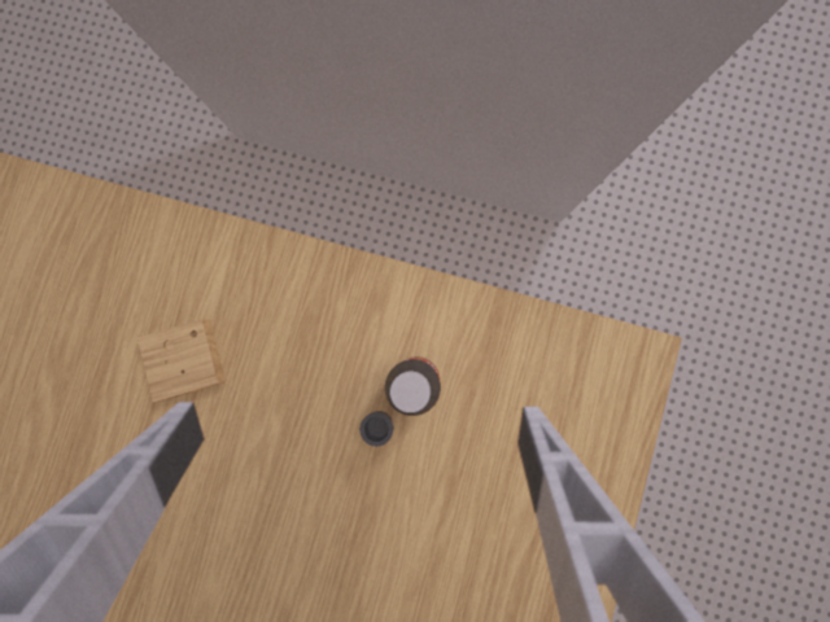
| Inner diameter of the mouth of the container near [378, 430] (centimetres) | 2.4 |
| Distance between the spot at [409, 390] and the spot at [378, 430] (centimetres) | 13.4 |
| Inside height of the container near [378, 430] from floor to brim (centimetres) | 1.7 |
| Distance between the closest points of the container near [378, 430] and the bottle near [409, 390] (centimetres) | 2.0 |
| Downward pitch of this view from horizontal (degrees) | 85 |
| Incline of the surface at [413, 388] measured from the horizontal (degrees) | 0 |
